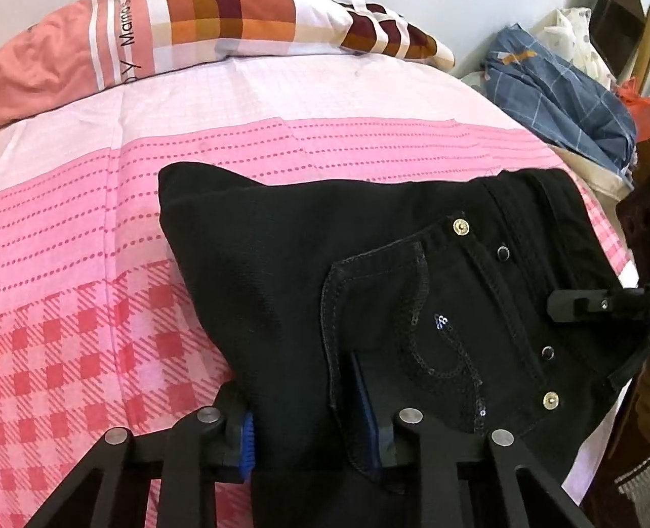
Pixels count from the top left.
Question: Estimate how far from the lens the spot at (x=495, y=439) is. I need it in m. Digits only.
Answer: 0.063

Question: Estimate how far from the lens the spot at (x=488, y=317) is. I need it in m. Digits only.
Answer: 0.139

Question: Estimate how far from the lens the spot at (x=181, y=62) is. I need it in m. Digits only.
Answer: 0.302

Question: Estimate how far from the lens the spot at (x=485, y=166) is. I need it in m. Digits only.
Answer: 0.312

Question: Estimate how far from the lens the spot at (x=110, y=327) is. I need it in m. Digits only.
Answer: 0.134

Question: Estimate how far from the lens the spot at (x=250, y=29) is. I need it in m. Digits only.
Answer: 0.311

